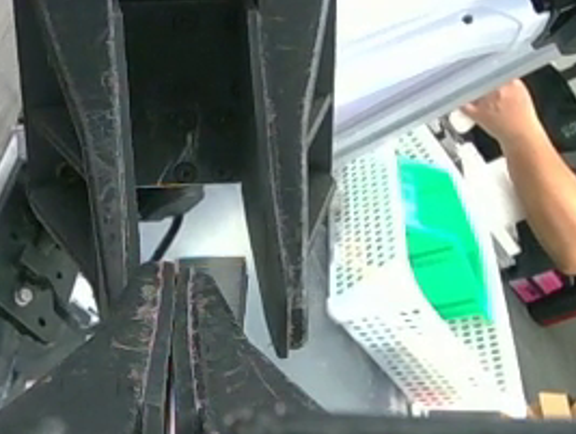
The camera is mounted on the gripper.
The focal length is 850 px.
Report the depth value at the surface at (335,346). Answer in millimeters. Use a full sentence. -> Seen from the camera, the surface at (335,346) lies at a depth of 856 mm.
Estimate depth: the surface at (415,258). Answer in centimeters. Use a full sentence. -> The estimated depth of the surface at (415,258) from the camera is 95 cm.
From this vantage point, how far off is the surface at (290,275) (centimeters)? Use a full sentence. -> The surface at (290,275) appears at a camera distance of 16 cm.
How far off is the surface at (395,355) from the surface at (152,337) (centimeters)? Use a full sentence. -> The distance of the surface at (152,337) from the surface at (395,355) is about 80 cm.
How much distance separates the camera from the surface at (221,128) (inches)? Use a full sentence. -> From where the picture was taken, the surface at (221,128) is about 9 in away.
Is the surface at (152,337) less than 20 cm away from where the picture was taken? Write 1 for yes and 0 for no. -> 1
